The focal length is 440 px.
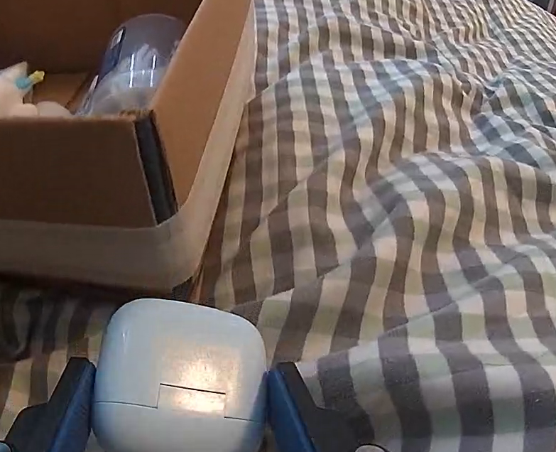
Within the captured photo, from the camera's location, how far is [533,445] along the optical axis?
0.09m

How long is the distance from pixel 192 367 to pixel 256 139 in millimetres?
167

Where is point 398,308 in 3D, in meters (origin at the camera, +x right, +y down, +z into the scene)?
(0.046, 0.029, 0.158)

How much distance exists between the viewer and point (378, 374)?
11.9 cm

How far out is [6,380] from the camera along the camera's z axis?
15.4cm

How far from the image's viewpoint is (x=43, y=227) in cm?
13.7

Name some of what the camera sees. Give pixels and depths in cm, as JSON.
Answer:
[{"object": "box", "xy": [13, 185], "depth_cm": 11.8}, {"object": "white case", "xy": [179, 394], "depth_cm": 10.2}, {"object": "checked bedcover", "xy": [467, 242], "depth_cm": 18.3}, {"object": "bed", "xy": [467, 277], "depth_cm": 16.3}]

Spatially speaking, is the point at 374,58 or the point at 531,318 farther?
the point at 374,58

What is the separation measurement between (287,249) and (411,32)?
308 mm

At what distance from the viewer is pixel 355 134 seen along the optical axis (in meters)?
0.23

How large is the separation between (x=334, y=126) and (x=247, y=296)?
0.12m

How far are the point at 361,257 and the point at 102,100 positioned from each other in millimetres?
139

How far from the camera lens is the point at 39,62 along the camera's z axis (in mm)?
284

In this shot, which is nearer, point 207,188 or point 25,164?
point 25,164

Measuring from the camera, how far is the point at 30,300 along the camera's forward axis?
18.1cm

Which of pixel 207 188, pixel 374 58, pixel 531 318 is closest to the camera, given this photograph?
pixel 531 318

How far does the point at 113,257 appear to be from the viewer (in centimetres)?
15.1

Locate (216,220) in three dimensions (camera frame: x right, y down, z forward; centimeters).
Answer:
(-3.0, -0.3, 21.3)
